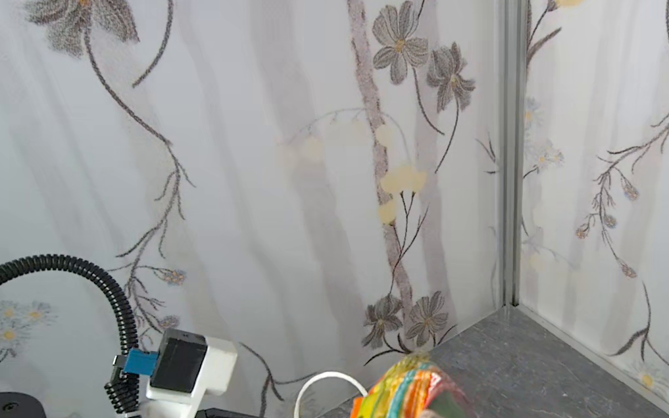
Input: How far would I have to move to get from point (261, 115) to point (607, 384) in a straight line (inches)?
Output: roughly 26.3 in
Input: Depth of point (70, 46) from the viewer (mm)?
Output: I'd say 519 mm.
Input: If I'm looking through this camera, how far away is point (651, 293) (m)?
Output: The camera is 0.612 m from point (651, 293).
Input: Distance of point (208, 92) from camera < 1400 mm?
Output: Yep.
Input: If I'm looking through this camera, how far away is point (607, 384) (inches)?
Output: Point (607, 384) sits about 25.9 in away.
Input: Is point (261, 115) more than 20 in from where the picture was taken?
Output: Yep.
